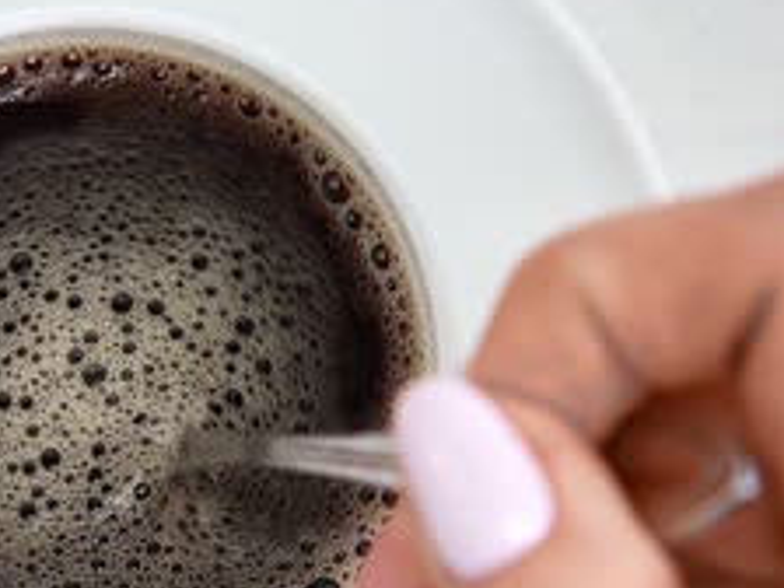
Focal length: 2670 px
What's the range from the camera to the metal spoon? Round it.
=> Estimated at 27 cm.
How far does the camera sit from the black coffee? Round it.
=> 32 cm or so.
Compute the depth of the spot at pixel column 71, row 582 in camera coordinates. Round it.
=> I'd estimate 32 cm.
When you look at this picture and think about how far things are from the camera, which would you say is nearer, the spot at pixel column 82, row 75 or the spot at pixel column 659, row 358?
=> The spot at pixel column 659, row 358 is nearer the lens.
